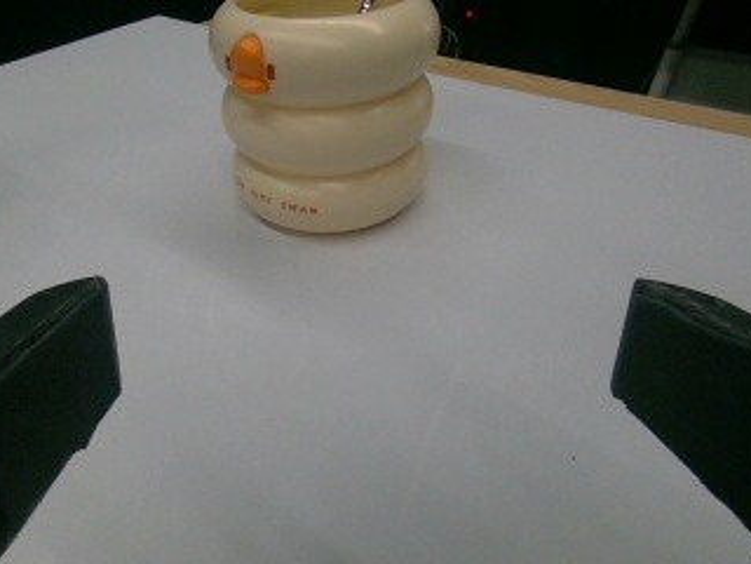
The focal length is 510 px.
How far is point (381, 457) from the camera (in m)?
0.17
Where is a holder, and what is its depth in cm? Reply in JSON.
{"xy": [327, 111], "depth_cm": 21.1}
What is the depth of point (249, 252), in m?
0.25
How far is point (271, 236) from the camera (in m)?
0.26
